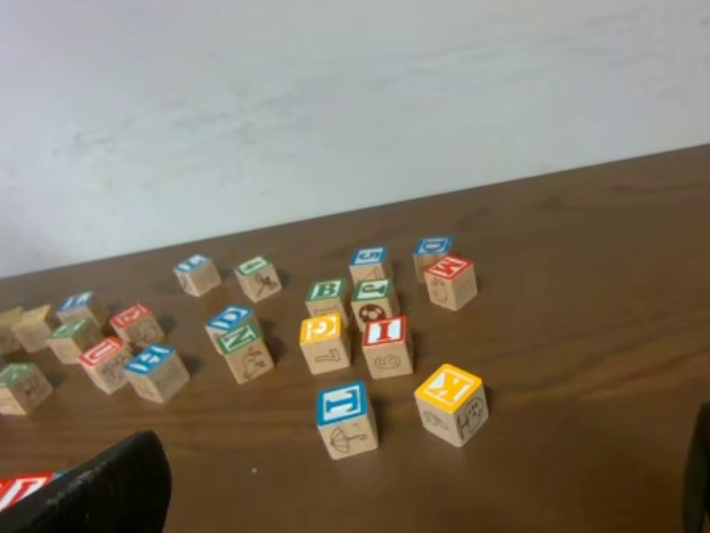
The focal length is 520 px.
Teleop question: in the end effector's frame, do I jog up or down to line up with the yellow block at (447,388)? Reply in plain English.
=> In gripper coordinates, pointing straight at the yellow block at (447,388) requires the gripper to move down.
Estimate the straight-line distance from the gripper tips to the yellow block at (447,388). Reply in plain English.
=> The yellow block at (447,388) is located 21.1 cm from the end effector's fingertips.
